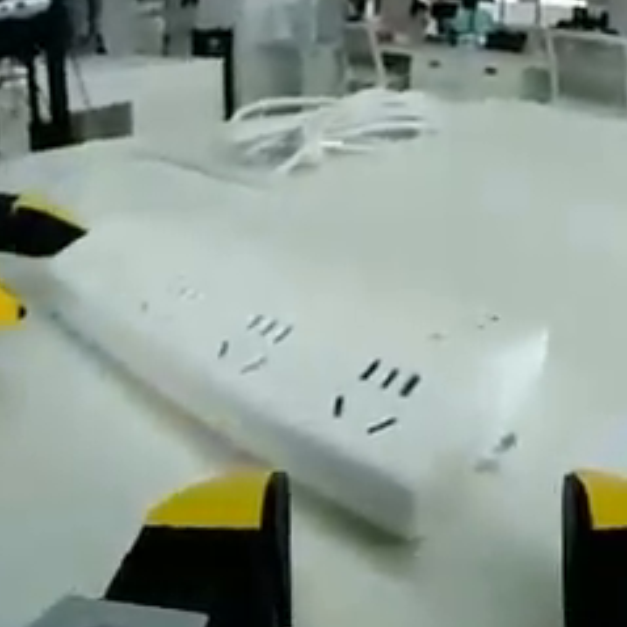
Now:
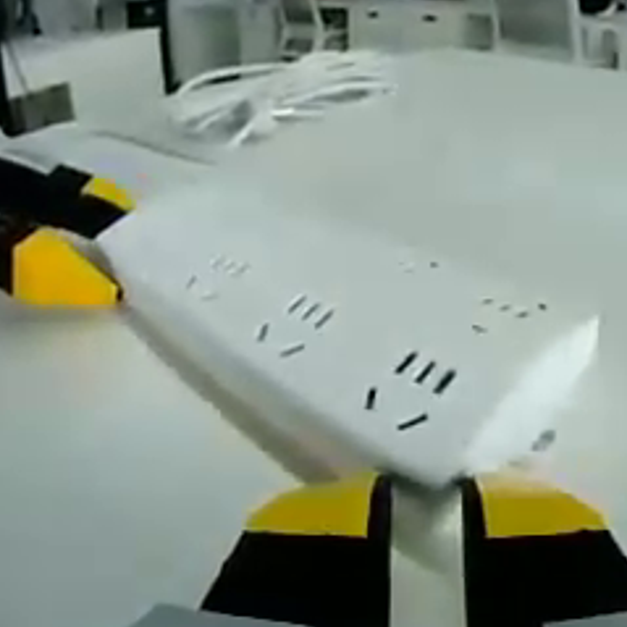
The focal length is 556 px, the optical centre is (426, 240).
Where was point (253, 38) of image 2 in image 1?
[315, 76]
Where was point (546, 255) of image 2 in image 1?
[560, 288]
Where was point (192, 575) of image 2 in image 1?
hidden
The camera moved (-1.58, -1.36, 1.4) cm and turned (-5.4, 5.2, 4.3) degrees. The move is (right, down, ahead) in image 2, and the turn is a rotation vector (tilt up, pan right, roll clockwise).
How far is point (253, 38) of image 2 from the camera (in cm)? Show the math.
Same point in image 1: (315, 76)
Lens distortion: too large to triangulate
Depth by eye ≈ 357.6 cm
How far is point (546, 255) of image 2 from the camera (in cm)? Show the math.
Same point in image 1: (560, 288)
Lens distortion: small
Corrected for the turn = (560, 288) rotated by (5.4, -5.2, -4.3) degrees = (509, 227)
Parallax in x = 509 - 546 = -37 px
Pixels from centre = 509 - 426 = 83 px
Depth = (focal length · move right - pixels from centre · move ahead) / parallax = (556 · (-1.58) - 83 · 1.4) / (-37) = (-878.48 - 116.2) / (-37) = -994.68 / (-37) = 26.9 cm
